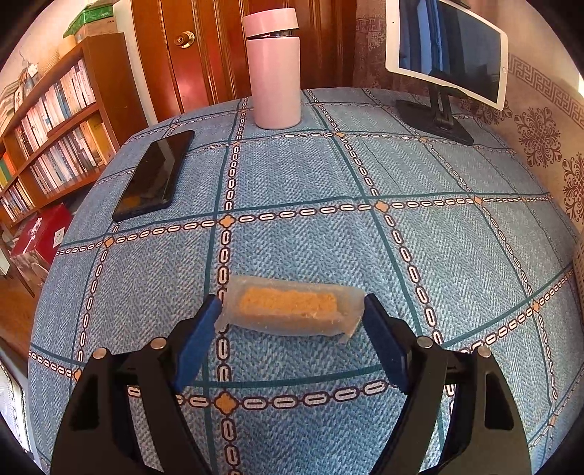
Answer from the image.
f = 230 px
- Tell me which of the spot at pixel [158, 165] and the spot at pixel [248, 326] sits nearer to the lens.
- the spot at pixel [248, 326]
- Depth-wise, which is further back, the spot at pixel [448, 317] or the spot at pixel [171, 276]?
- the spot at pixel [171, 276]
- Estimate the distance between the camera and the spot at pixel [274, 411].
- 8.9 cm
- What's the length of the vector from the spot at pixel [158, 165] to the spot at pixel [248, 326]?
- 22.0 cm
- I need to know: is the spot at pixel [226, 51] nearer the camera than the spot at pixel [195, 412] is?
- no
